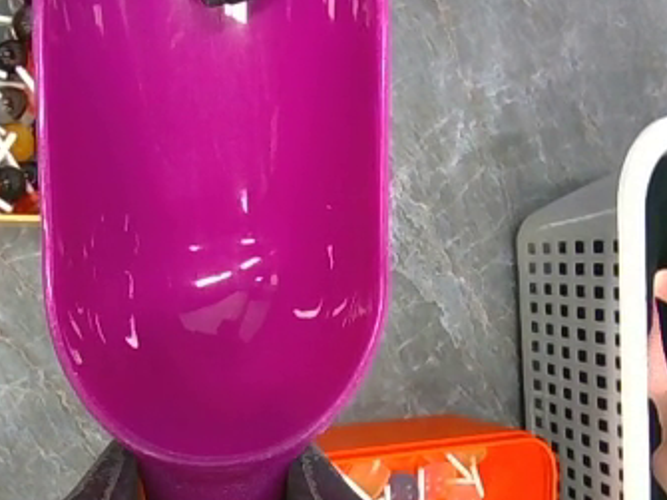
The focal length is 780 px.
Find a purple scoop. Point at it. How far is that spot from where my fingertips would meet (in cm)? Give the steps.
Where the fingertips would meet: pixel (215, 453), depth ≈ 14.9 cm
Purple scoop: pixel (214, 138), depth ≈ 14.1 cm
Ahead = object depth − fingertip depth = 14.1 − 14.9 = -0.8 cm
Right of the fingertips ≈ 0.0 cm
Down from the fingertips ≈ -5.8 cm
Straight-line distance = √(ahead² + right² + down²) = √((-0.8)² + 0.0² + (-5.8)²) = 5.9 cm
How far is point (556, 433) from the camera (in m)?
0.405
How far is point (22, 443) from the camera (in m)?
0.329
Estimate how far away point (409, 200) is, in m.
0.401
